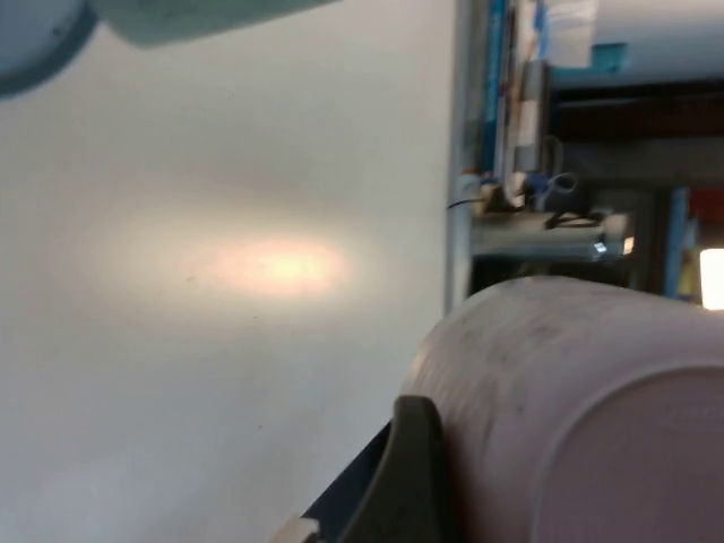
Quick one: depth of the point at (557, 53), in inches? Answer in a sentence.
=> The distance between the lens and the point at (557, 53) is 34.3 inches.
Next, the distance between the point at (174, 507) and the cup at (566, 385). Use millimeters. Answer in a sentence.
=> A string stretched from the point at (174, 507) to the cup at (566, 385) would measure 317 millimeters.
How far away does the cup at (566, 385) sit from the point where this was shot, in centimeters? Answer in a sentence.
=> From the lens, the cup at (566, 385) is about 9.5 centimeters away.
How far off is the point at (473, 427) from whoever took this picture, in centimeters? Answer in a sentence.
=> Along the camera's viewing axis, the point at (473, 427) is 10.5 centimeters out.
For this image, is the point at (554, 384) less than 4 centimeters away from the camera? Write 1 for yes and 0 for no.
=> 0
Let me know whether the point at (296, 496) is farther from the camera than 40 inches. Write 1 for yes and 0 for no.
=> 0
